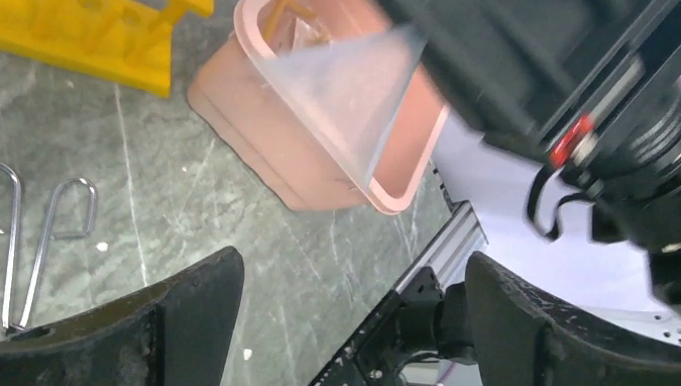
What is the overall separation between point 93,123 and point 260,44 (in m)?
0.16

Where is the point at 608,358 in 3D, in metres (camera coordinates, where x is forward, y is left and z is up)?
(0.058, -0.038, -0.023)

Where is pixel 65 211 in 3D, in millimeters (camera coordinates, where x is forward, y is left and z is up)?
(338, 205, -14)

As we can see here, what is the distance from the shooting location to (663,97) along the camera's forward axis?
0.545 ft

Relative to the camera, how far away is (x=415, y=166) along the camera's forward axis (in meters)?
0.42

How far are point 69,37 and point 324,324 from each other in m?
0.35

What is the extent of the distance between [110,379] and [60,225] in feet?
1.01

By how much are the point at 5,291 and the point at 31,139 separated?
0.11 meters

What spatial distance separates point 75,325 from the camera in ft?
0.28

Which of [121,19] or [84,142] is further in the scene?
[121,19]

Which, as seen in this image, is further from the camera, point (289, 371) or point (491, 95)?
point (289, 371)

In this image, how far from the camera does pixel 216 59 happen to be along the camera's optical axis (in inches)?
14.15

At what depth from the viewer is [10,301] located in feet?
0.99

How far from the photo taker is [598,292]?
2.268ft

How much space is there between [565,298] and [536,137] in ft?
2.27

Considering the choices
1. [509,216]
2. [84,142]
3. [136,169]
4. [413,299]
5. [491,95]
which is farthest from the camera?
[509,216]

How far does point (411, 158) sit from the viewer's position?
0.44 meters

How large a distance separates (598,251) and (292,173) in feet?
1.75

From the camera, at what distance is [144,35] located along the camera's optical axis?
0.39 meters

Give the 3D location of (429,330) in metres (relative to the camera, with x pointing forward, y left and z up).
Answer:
(0.505, -0.106, -0.163)

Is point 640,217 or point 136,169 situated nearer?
point 640,217

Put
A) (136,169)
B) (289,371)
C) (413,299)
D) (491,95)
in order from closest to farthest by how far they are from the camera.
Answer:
1. (491,95)
2. (136,169)
3. (289,371)
4. (413,299)

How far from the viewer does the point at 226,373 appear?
1.297ft
